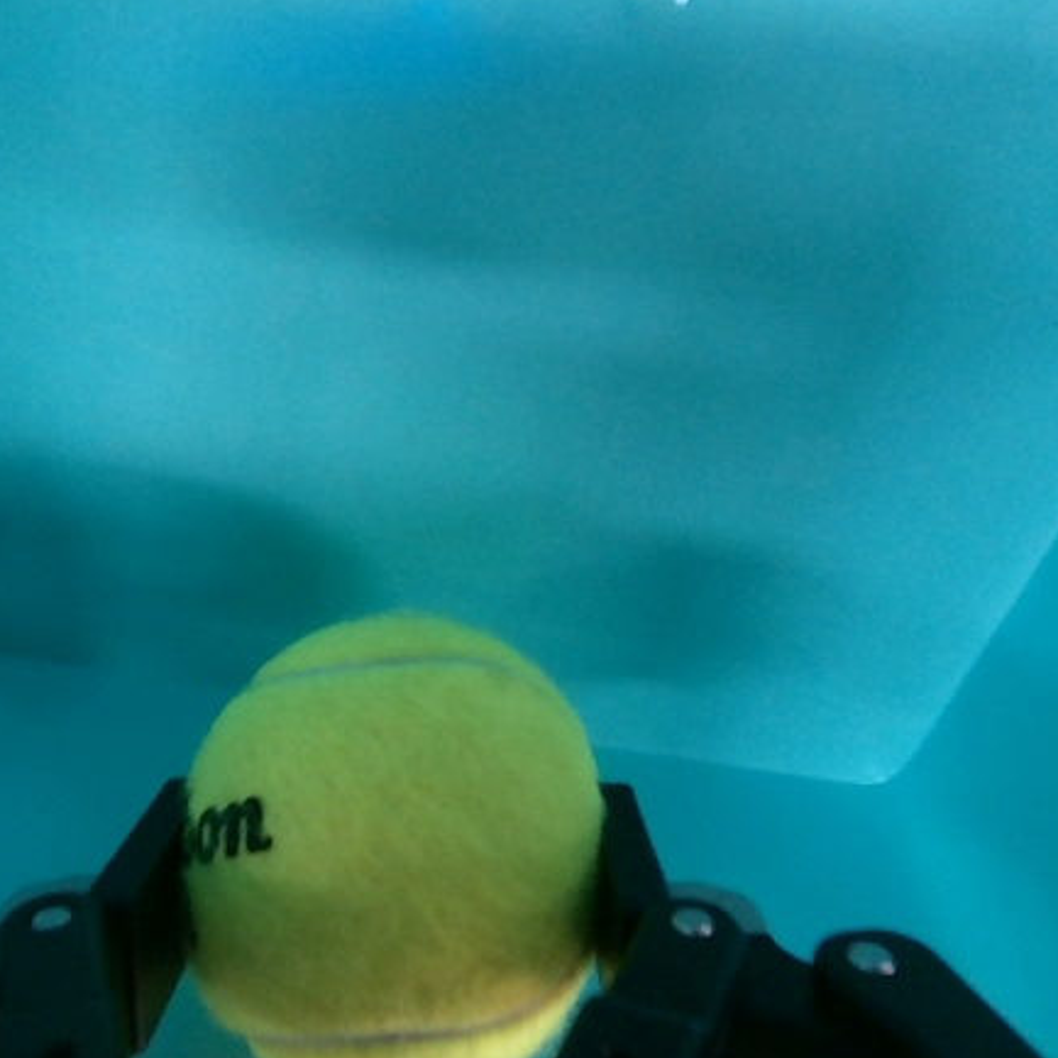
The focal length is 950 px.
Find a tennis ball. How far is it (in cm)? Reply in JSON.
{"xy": [394, 829], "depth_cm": 12.4}
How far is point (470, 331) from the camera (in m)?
0.166
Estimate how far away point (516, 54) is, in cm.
14.3
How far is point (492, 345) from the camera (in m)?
0.168
